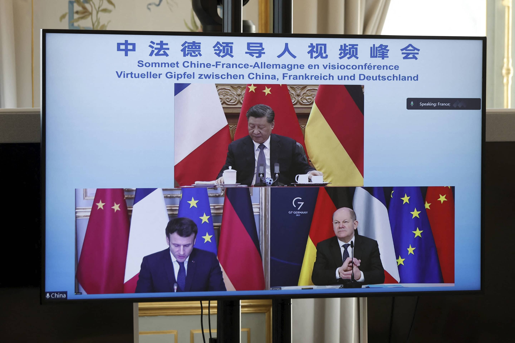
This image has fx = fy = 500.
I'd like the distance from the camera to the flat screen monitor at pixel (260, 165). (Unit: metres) 1.671
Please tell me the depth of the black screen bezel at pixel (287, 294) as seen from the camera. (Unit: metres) 1.670
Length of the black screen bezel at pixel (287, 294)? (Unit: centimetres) 140.8
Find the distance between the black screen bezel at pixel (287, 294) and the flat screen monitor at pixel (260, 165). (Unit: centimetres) 44.2
